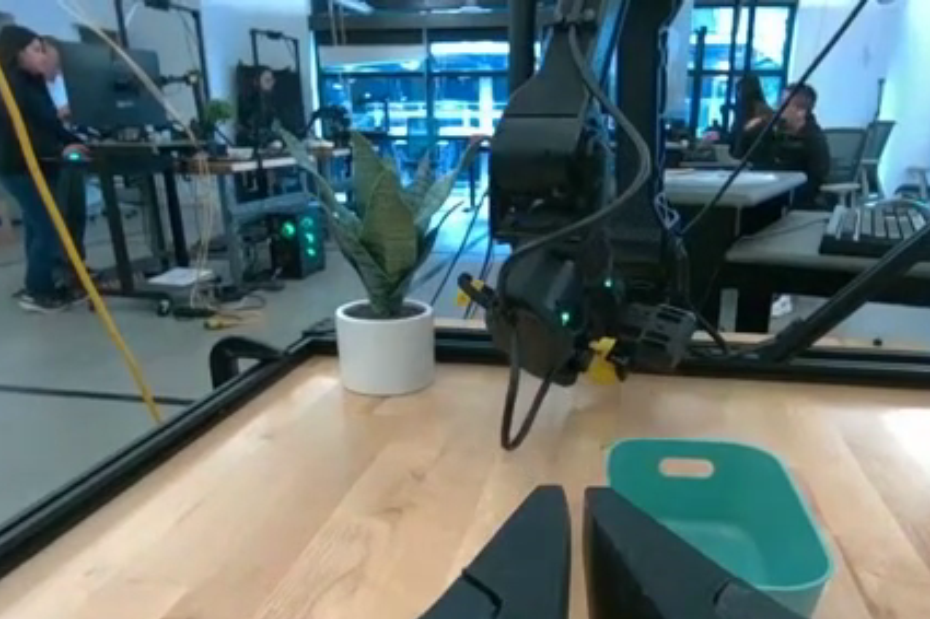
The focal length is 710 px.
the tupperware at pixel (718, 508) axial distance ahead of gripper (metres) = 0.308
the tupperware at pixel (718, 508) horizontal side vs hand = right
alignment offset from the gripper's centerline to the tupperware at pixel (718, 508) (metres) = 0.119 right, 0.165 down
